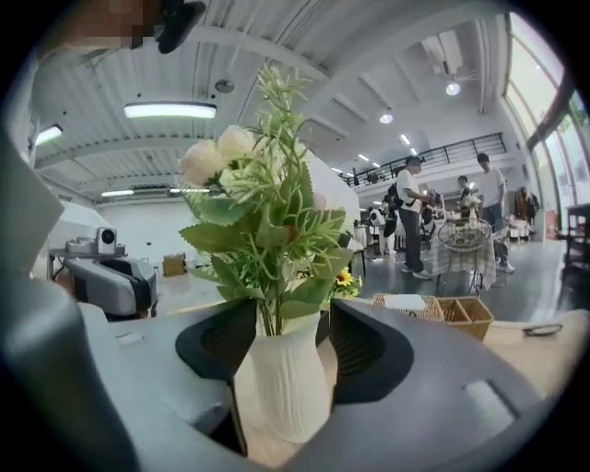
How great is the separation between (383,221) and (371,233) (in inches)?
66.52

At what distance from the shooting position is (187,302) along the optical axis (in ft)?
6.489

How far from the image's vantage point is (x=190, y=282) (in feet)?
10.055

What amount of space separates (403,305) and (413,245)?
73.14 inches

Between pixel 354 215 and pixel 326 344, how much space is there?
506.2cm

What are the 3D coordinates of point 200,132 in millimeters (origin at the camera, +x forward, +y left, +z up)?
(1898, 1645, 1773)

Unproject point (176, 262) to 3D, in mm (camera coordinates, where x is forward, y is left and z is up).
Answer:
(3667, 3736, -983)

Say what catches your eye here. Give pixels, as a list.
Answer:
- ribbed white vase (285, 378)

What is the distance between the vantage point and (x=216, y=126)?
186.5cm

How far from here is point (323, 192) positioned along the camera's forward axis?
13.121 ft

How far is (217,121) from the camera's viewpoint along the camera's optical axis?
1747mm

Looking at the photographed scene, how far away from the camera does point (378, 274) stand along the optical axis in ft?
6.401

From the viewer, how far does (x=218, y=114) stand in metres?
1.620

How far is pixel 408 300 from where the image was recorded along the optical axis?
27.8 centimetres

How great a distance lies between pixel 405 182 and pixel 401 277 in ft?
4.263
